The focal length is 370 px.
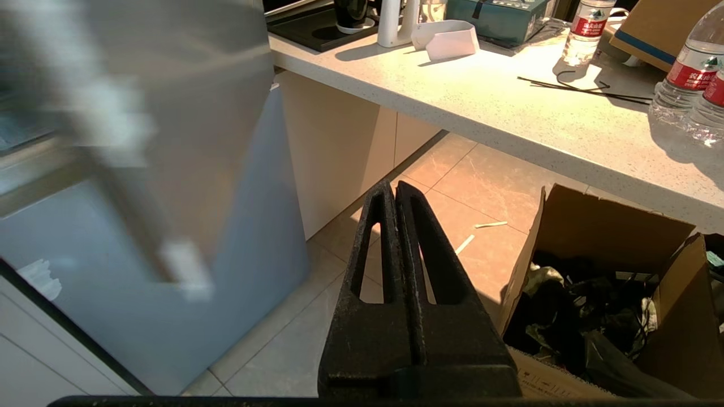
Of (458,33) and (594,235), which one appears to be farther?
(594,235)

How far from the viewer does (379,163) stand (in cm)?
154.6

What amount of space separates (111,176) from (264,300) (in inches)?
26.13

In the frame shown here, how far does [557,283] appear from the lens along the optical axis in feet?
3.681

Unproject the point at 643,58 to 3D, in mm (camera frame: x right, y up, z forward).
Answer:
(541, 276, 697)

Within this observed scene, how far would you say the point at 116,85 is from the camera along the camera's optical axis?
595 mm

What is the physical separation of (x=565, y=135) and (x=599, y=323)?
0.817 metres

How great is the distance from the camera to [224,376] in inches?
44.11

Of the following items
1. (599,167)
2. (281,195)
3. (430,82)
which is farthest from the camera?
(281,195)

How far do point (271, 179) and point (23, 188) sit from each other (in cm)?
50.1

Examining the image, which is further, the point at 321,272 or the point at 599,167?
the point at 321,272

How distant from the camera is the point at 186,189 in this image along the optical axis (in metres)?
0.783

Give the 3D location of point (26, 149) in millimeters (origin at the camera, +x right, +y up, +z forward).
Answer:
(-498, 77, 540)

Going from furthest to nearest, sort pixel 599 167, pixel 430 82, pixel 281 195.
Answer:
pixel 281 195 → pixel 430 82 → pixel 599 167

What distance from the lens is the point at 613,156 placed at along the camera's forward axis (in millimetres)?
551

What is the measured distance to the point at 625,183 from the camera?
1.734 ft

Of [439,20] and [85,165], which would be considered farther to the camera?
[439,20]

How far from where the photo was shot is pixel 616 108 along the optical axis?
25.74 inches

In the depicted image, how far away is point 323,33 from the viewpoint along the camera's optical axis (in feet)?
3.000

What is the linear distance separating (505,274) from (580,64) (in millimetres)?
820

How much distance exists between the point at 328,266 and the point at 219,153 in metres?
0.713

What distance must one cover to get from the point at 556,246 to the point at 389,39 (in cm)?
88.8

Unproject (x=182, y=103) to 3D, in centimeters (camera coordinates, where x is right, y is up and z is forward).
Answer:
(-34.2, 18.8, 69.5)
